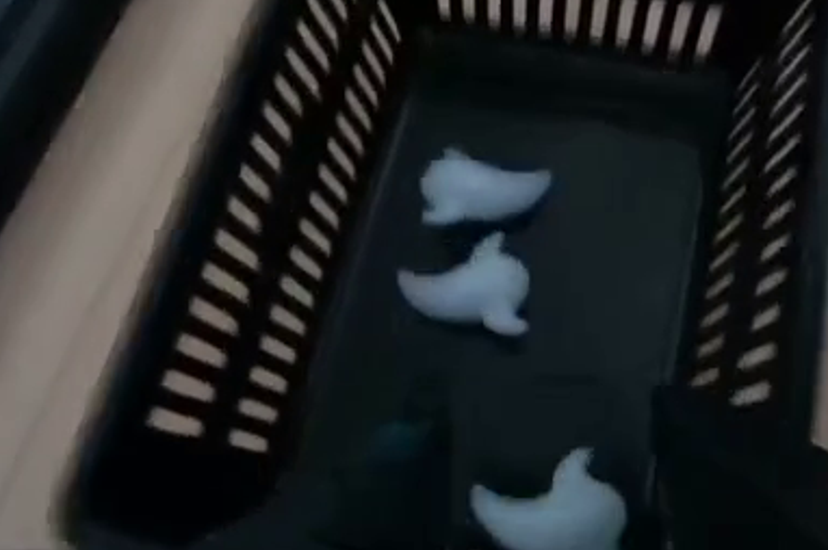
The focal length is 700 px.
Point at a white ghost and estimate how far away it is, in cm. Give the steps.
Position in the image: (560, 527)
Edge pixels: (504, 546), (622, 504)
Apparent size = √((622 − 504)² + (546 − 504)²) = 125 px
True size ≈ 2.7 cm
Distance from the camera = focal length × true size ÷ apparent size = 700 × 2.7 ÷ 125 = 15.1 cm
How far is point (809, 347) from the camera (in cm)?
10.6
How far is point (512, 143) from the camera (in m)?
0.182
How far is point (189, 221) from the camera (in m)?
0.129
